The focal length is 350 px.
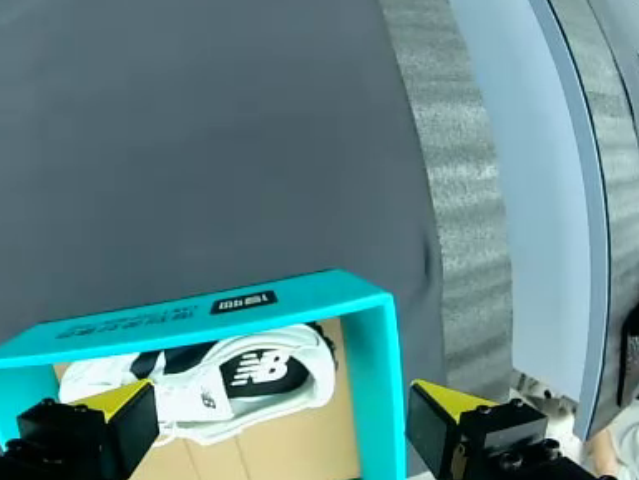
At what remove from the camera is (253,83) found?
35.6 cm

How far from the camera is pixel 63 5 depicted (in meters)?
0.293

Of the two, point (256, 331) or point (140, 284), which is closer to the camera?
point (256, 331)

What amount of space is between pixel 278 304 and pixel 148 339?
10.1cm

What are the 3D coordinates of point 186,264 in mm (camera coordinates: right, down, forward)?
(-138, 26, 347)

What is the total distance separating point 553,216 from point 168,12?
2.650 feet

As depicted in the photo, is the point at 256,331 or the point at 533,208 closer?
the point at 256,331

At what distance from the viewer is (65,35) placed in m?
0.299

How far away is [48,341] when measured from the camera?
234mm

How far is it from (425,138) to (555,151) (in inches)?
17.28

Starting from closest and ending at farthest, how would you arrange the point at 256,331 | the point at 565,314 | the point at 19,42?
the point at 256,331
the point at 19,42
the point at 565,314

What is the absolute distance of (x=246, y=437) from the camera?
36.1 centimetres

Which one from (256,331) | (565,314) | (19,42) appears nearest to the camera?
(256,331)

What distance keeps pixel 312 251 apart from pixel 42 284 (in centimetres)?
31.9

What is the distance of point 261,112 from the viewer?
1.177 feet

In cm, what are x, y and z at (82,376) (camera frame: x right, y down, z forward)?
(-23.2, 13.4, 26.9)

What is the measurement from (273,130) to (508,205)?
0.691 meters

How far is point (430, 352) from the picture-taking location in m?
0.414

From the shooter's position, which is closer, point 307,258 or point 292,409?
point 292,409

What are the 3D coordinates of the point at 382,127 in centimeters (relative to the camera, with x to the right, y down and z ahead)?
(7.5, -13.1, 38.9)

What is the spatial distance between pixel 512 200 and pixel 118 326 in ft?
2.821

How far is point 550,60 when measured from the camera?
544 mm

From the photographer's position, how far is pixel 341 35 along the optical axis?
0.375 metres
